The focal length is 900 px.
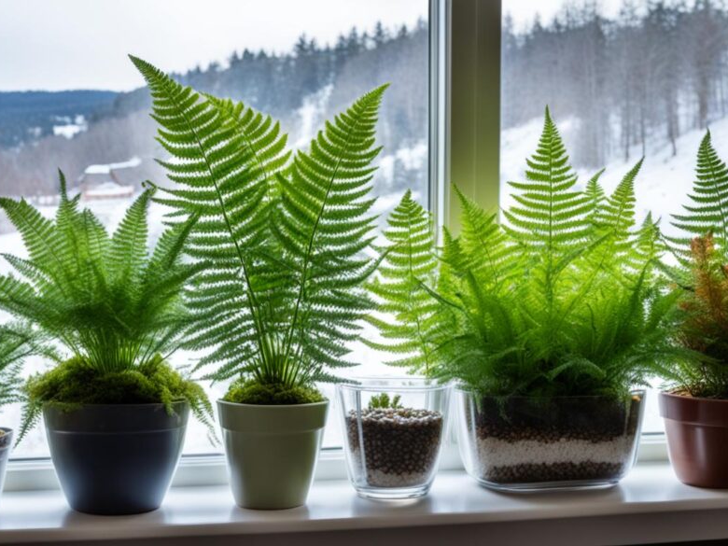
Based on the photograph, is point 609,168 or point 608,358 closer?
point 608,358

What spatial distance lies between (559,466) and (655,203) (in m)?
0.60

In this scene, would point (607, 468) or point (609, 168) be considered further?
point (609, 168)

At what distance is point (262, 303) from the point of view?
4.41ft

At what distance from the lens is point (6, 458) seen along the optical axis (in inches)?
51.1

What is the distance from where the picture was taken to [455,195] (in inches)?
63.0

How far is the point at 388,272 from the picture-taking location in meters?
1.45

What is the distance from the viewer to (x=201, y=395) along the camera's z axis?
52.7 inches

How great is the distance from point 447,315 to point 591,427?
284 mm

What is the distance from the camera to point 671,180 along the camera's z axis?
1.76 metres

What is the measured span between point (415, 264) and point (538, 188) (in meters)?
0.24

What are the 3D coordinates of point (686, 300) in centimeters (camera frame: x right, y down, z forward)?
(53, 4, 148)

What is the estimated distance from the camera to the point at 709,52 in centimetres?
180

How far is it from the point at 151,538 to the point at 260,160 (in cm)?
58

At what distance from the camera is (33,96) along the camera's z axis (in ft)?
4.84

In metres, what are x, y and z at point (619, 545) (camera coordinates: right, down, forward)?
(0.40, 0.43, 1.44)

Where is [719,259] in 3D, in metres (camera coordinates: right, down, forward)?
(0.60, -0.02, 1.53)

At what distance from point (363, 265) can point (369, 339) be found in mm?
179

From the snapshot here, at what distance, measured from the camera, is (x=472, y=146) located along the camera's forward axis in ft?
5.29

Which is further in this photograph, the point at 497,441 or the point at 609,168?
the point at 609,168

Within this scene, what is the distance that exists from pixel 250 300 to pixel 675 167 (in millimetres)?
918
